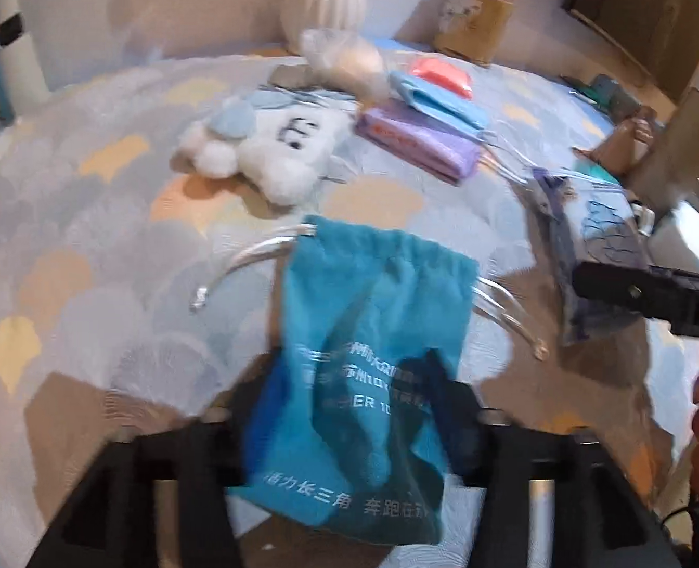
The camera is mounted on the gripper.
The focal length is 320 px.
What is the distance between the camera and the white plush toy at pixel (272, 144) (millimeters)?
The distance between the lens and the white plush toy at pixel (272, 144) is 143 millimeters.

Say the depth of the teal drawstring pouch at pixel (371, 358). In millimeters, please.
The depth of the teal drawstring pouch at pixel (371, 358) is 113 millimeters.

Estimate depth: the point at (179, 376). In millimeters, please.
The depth of the point at (179, 376) is 114 millimeters.

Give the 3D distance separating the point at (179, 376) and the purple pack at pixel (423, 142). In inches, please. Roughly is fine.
The 3D distance between the point at (179, 376) and the purple pack at pixel (423, 142) comes to 7 inches.

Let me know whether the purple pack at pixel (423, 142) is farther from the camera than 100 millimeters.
Yes.

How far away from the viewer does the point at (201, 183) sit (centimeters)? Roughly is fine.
The point at (201, 183) sits 16 centimeters from the camera.

